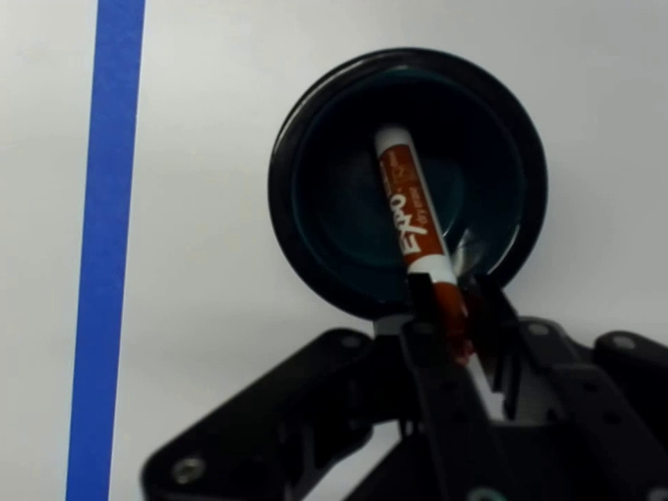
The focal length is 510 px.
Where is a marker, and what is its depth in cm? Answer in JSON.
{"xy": [422, 241], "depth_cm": 18.4}
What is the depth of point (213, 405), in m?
0.28
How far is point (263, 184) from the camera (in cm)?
26.9
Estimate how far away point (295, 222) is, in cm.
18.2
